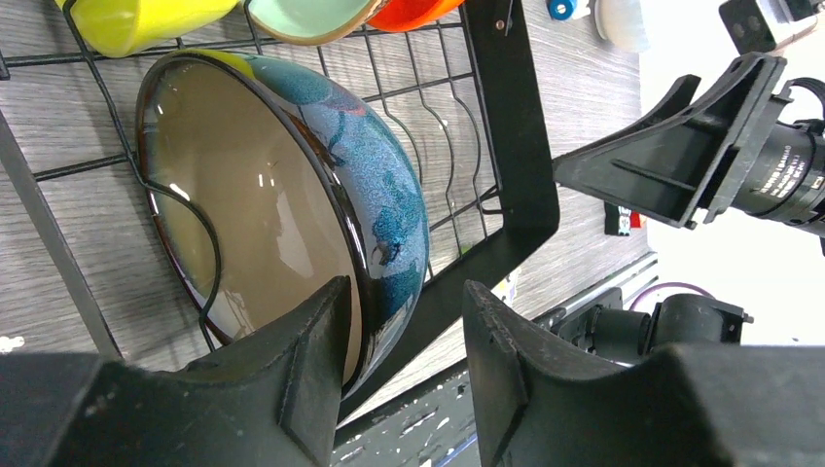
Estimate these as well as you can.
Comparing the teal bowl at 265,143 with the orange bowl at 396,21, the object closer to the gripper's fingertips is the teal bowl.
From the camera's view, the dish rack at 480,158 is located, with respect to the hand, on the right.
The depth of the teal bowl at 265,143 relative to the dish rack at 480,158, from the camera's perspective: closer.
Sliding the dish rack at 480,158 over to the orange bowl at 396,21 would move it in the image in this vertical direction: up.
